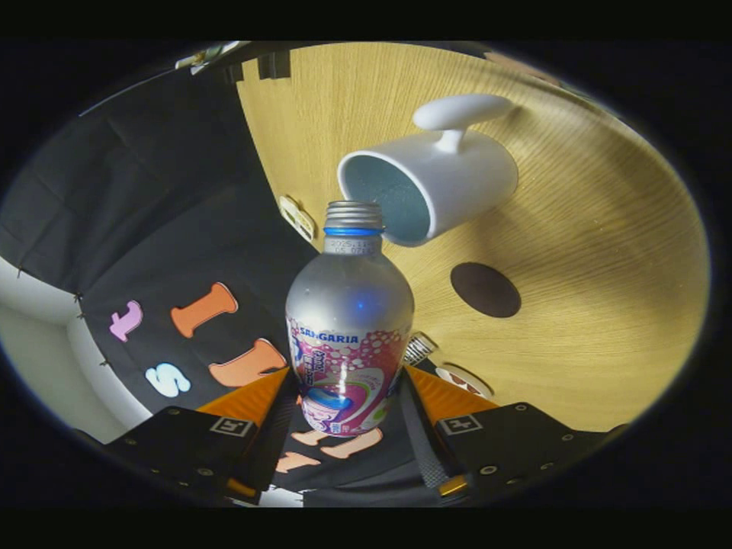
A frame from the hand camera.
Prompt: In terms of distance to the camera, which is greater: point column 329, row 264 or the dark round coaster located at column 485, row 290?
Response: The dark round coaster located at column 485, row 290, I'd say.

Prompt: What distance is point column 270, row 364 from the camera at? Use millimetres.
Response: It's about 623 mm away.

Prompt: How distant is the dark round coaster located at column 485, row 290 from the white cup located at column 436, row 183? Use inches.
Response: It's about 6.7 in.

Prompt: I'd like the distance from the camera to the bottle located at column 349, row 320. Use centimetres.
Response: Roughly 9.3 cm.

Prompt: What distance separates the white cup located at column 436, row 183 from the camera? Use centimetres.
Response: Close to 9.6 cm.

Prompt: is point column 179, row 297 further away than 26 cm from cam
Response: yep

